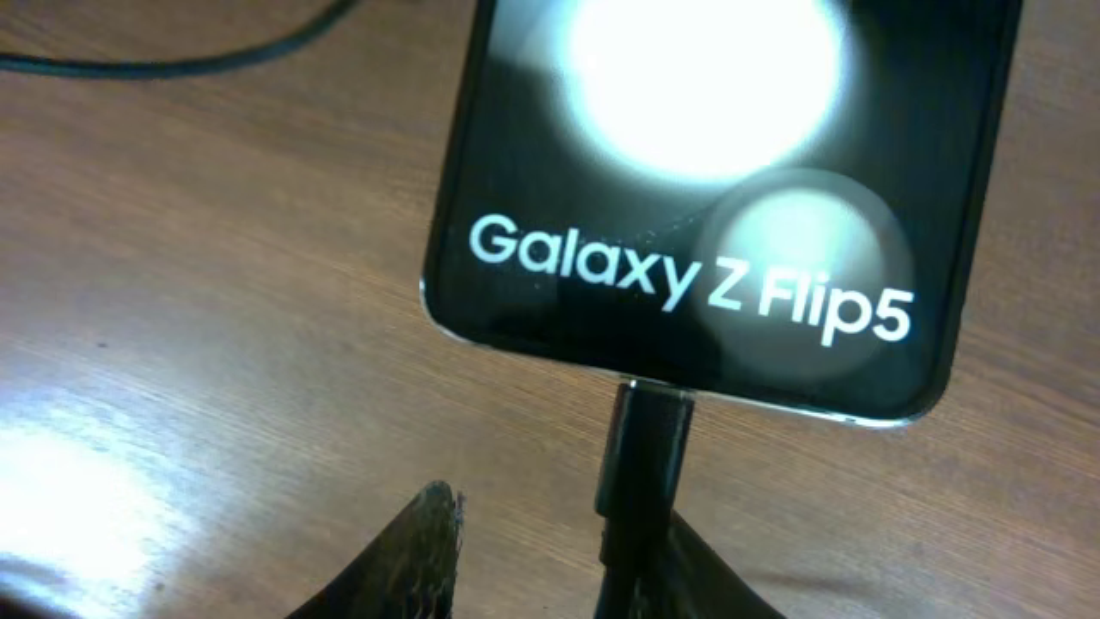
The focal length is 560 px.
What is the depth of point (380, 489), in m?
0.317
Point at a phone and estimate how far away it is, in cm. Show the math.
Location: (719, 153)
Edges: (455, 117), (978, 220)
Apparent size = √((978 − 455)² + (220 − 117)²) = 533 px
True size ≈ 7.3 cm
Distance = focal length × true size / apparent size = 560 × 7.3 / 533 = 7.7 cm
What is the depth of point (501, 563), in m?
0.306
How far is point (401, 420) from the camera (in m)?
0.323
